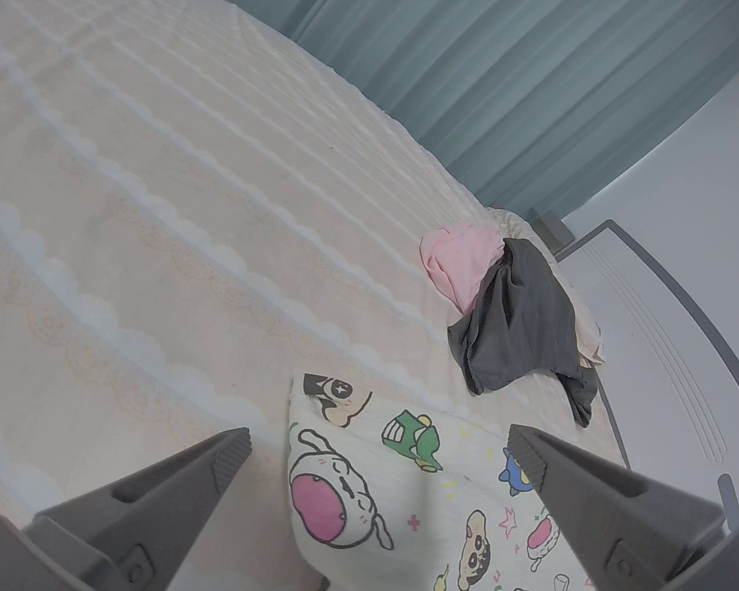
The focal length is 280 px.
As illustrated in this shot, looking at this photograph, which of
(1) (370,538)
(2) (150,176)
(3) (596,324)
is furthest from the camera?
(3) (596,324)

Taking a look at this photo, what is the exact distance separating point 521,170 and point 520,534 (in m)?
1.60

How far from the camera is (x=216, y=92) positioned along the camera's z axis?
0.27 metres

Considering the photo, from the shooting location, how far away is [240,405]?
0.409 feet

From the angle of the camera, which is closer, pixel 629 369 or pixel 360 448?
pixel 360 448

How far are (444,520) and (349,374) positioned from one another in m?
0.10

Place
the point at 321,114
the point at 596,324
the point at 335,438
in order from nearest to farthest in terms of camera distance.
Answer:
the point at 335,438 → the point at 321,114 → the point at 596,324

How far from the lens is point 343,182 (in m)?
0.34

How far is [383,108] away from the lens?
119.0cm

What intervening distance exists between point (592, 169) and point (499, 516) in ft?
5.91

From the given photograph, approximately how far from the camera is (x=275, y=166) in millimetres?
262

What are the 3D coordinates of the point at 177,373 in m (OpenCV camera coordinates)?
(-0.090, 0.036, 0.113)

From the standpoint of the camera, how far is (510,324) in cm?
29.8

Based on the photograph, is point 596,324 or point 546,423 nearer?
point 546,423

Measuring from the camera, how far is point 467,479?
6.15 inches

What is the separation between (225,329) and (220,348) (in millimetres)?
12

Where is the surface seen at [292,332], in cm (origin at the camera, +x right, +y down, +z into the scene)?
(-4.8, 2.3, 17.0)

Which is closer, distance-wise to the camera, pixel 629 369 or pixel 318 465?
pixel 318 465

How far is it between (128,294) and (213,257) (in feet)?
0.19

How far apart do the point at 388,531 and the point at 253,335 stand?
0.395ft

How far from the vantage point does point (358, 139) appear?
505 mm

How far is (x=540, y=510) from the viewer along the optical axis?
0.17 meters

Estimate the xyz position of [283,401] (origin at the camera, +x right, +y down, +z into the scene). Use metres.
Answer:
(-0.047, 0.057, 0.141)
